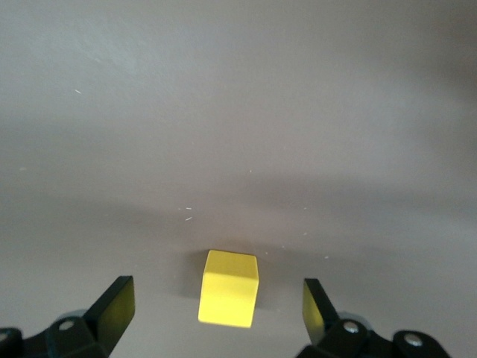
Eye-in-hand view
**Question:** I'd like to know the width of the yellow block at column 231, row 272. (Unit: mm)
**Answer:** Just about 48 mm.

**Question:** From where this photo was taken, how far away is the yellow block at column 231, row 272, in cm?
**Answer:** The camera is 25.8 cm from the yellow block at column 231, row 272.

